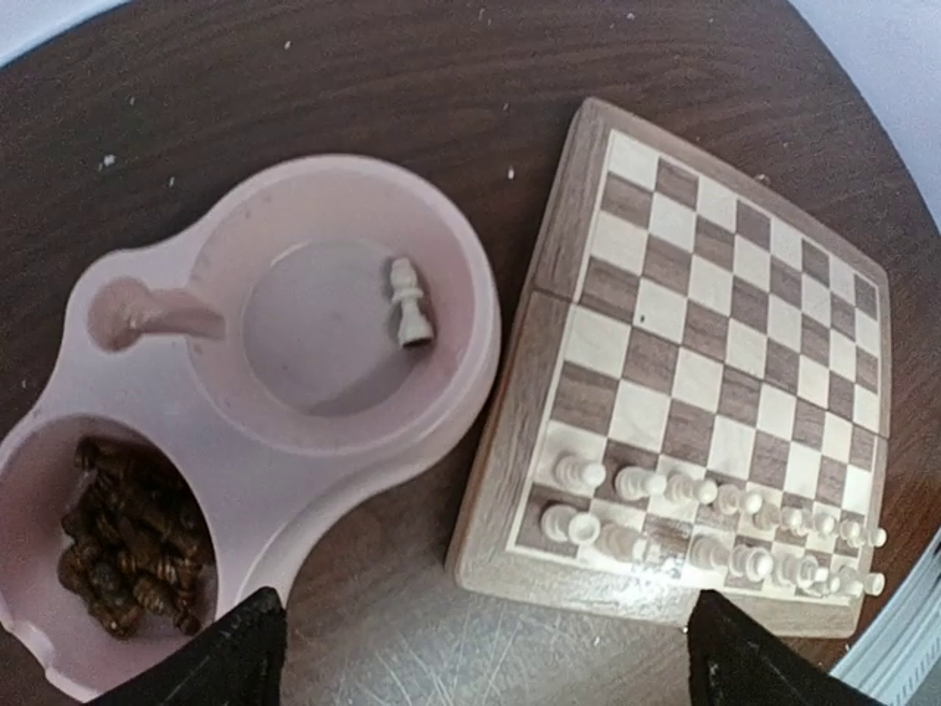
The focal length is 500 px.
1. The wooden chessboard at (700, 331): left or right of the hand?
Right, judging by the image.
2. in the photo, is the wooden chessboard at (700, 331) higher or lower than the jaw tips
In the photo, the wooden chessboard at (700, 331) appears higher than the jaw tips.
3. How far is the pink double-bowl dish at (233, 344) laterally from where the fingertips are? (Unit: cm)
That's 12.1 centimetres to the left.
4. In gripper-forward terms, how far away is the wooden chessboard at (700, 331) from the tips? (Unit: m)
Roughly 0.176 metres.
